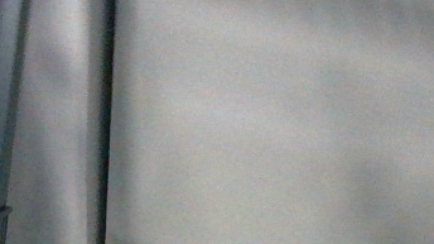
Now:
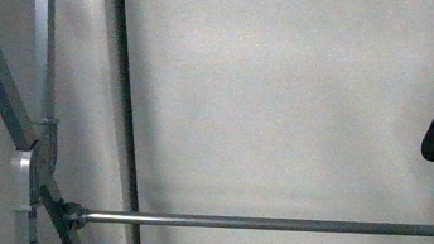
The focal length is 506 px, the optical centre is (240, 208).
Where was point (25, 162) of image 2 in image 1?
out of view
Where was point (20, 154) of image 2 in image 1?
out of view
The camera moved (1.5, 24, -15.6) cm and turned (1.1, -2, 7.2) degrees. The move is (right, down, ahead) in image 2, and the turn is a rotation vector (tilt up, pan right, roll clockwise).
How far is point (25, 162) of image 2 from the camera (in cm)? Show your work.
Match in image 1: out of view, so can't triangulate
Depth by eye ≈ 89.8 cm
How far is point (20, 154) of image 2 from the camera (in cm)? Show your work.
Match in image 1: out of view, so can't triangulate
Depth by eye ≈ 91.4 cm
